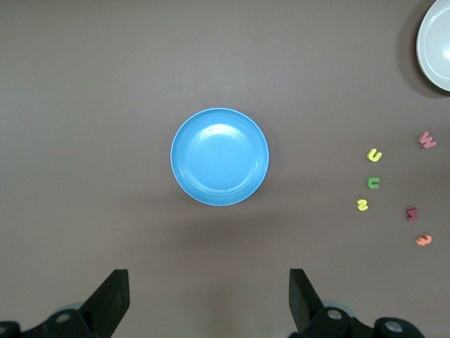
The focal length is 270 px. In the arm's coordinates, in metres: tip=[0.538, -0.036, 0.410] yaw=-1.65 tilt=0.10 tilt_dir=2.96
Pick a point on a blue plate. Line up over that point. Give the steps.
Blue plate: pixel (219, 154)
Where the gripper would land: (224, 164)
Offset right in the image ~ -0.009 m
Offset up in the image ~ 0.021 m
Image right, in the arm's axes = (cos(yaw), sin(yaw)) = (cos(-1.65), sin(-1.65)) = (-0.079, -0.997)
Image up, in the arm's axes = (-sin(yaw), cos(yaw)) = (0.997, -0.079)
Move = offset right * image right + offset up * image up = -0.009 * (-0.079, -0.997) + 0.021 * (0.997, -0.079) = (0.022, 0.007) m
New position = tip + move = (0.538, -0.036) + (0.022, 0.007) = (0.560, -0.029) m
Length of the move = sqrt(0.022**2 + 0.007**2) = 0.023 m
Lined up before the move (within 0.02 m)? 0.023 >= 0.02, so no
